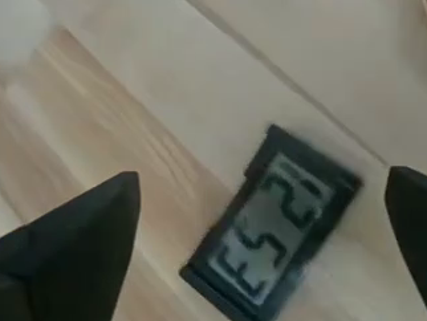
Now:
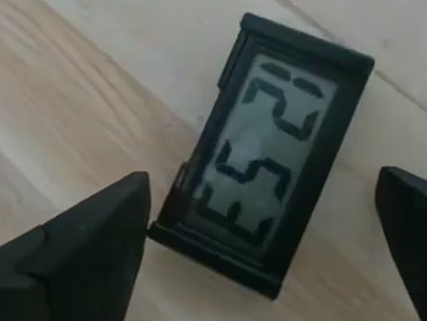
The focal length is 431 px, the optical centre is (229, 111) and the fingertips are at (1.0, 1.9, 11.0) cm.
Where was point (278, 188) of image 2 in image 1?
[275, 259]
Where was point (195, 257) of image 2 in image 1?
[207, 297]
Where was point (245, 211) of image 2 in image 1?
[250, 271]
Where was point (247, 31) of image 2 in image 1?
[271, 137]
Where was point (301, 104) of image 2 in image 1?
[304, 199]
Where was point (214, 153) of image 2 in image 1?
[235, 221]
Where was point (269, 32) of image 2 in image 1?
[287, 142]
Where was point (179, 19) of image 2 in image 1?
[224, 110]
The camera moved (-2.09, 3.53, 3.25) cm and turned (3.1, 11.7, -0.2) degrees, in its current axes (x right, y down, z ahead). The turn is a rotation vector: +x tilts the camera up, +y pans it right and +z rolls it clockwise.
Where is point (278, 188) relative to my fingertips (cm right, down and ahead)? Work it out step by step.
Match in image 1: (275, 259)
Lens distortion: small
Without the rotation = (275, 259) rotated by (-3.1, -11.7, 0.2) degrees = (186, 286)
Disparity in y = 286 - 188 = 98 px
Pixels from centre = 286 - 111 = 175 px
Depth = (focal length * move down - pixels from centre * move ahead) / disparity = (431 * 3.53 - 175 * 3.25) / 98 = (1521.43 - 568.75) / 98 = 952.68 / 98 = 9.7 cm
Right of the camera = (x - centre x) * depth / focal length = (278 - 229) * 9.7 / 431 = 1.1 cm
Down from the camera = (y - centre y) * depth / focal length = (188 - 111) * 9.7 / 431 = 1.7 cm
Offset = (right, down, depth) - fingertips = (1.1, 1.7, 9.7) - (1.0, 1.9, 11.0) = (0.1, -0.2, -1.3) cm
If I closed now, would that point be between the fingertips? yes
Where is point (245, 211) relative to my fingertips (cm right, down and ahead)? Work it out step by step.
Match in image 1: (250, 271)
Lens distortion: small
Without the rotation = (250, 271) rotated by (-3.1, -11.7, 0.2) degrees = (160, 300)
Disparity in y = 300 - 211 = 89 px
Pixels from centre = 300 - 111 = 189 px
Depth = (focal length * move down - pixels from centre * move ahead) / disparity = (431 * 3.53 - 189 * 3.25) / 89 = (1521.43 - 614.25) / 89 = 907.18 / 89 = 10.2 cm
Right of the camera = (x - centre x) * depth / focal length = (245 - 229) * 10.2 / 431 = 0.4 cm
Down from the camera = (y - centre y) * depth / focal length = (211 - 111) * 10.2 / 431 = 2.4 cm
Offset = (right, down, depth) - fingertips = (0.4, 2.4, 10.2) - (1.0, 1.9, 11.0) = (-0.6, 0.5, -0.8) cm
If I closed now, would that point be between the fingertips? yes
